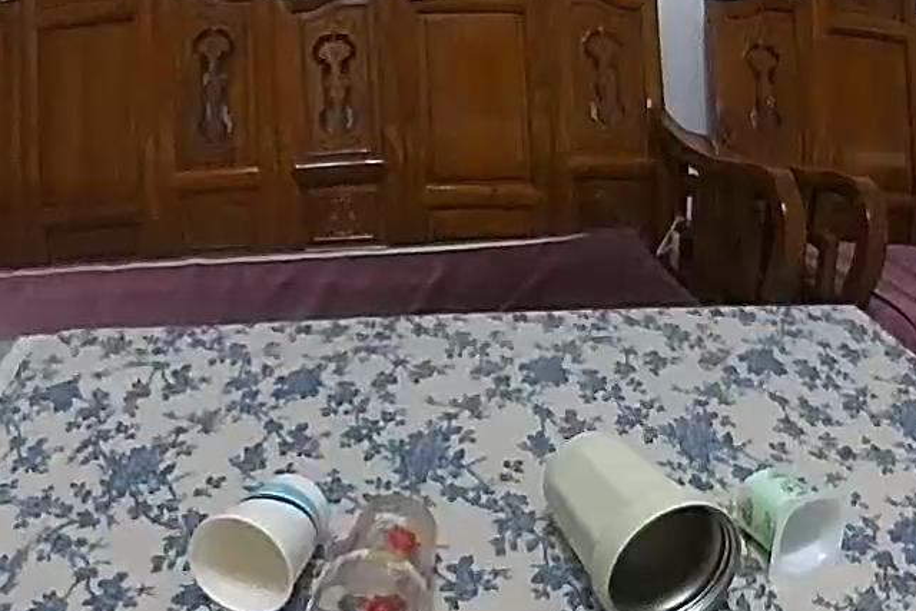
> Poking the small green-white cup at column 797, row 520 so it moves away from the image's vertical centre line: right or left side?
left
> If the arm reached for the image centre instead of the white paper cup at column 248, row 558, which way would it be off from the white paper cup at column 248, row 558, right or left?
right
